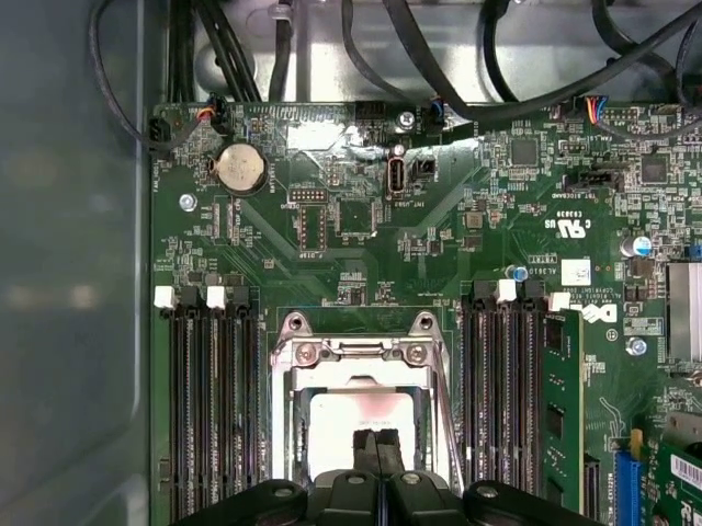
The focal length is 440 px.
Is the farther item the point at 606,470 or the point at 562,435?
the point at 606,470

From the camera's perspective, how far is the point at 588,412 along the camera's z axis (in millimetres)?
190

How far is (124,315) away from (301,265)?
0.073 metres

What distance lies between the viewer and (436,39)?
0.206m

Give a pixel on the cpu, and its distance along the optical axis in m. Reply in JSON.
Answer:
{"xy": [362, 411], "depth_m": 0.180}

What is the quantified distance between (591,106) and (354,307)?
12.7 cm

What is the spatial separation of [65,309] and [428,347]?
134 millimetres

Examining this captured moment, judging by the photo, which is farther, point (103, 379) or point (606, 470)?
point (606, 470)

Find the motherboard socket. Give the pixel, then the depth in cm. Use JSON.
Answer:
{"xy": [357, 353], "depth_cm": 18.4}

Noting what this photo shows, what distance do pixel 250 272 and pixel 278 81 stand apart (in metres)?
0.091

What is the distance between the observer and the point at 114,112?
154mm

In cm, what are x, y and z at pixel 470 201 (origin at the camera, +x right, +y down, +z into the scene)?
(5.3, -3.0, 19.1)

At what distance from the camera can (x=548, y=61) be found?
20.6 cm

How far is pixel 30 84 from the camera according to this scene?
0.120m

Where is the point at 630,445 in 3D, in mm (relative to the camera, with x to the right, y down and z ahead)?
(123, 78, 189)

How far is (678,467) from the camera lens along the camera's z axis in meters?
0.158

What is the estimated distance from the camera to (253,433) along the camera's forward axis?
0.186m

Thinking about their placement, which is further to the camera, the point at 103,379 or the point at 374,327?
the point at 374,327

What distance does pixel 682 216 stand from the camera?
0.629 feet
